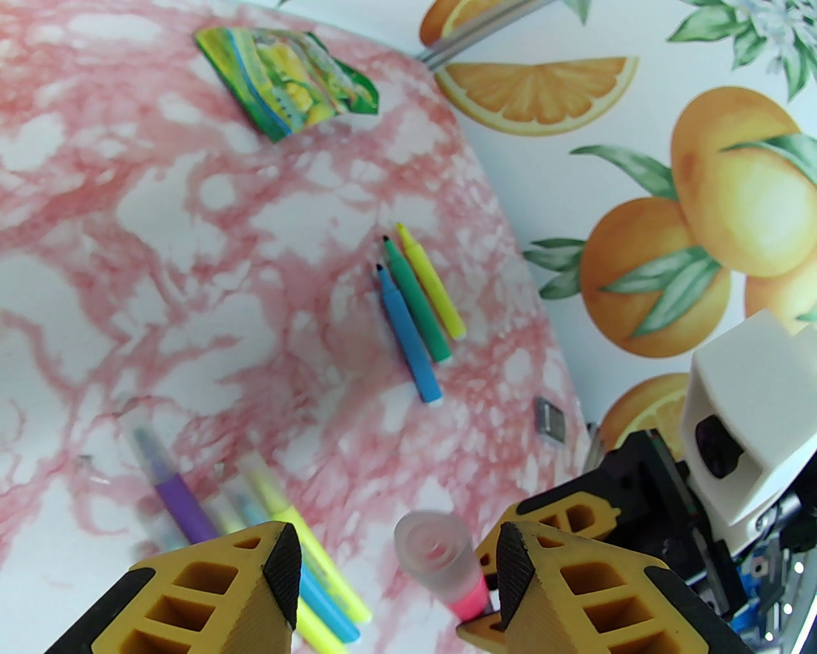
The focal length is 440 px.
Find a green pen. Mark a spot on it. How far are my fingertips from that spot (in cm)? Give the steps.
Where the fingertips would meet: at (373, 529), depth: about 9.2 cm
Green pen: at (424, 317), depth: about 36.5 cm
Forward = object depth - fingertip depth = 36.5 - 9.2 = 27.3 cm
Right of the fingertips: about 2.9 cm
Down from the fingertips: about -5.6 cm
Total distance = sqrt(forward^2 + right^2 + down^2) = sqrt(27.3^2 + 2.9^2 + (-5.6)^2) = 28.0 cm
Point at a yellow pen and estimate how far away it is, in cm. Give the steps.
Location: (415, 255)
Opposite edges: (398, 224), (462, 338)
Size in pixels = sqrt((462 - 398)^2 + (338 - 224)^2) = 131 px
True size: about 12.0 cm
Depth = focal length * true size / size in pixels = 440 * 12.0 / 131 = 40.3 cm
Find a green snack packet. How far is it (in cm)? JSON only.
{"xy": [284, 78], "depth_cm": 29.2}
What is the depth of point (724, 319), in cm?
54.4
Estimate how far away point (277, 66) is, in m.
0.289
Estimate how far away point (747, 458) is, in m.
0.072
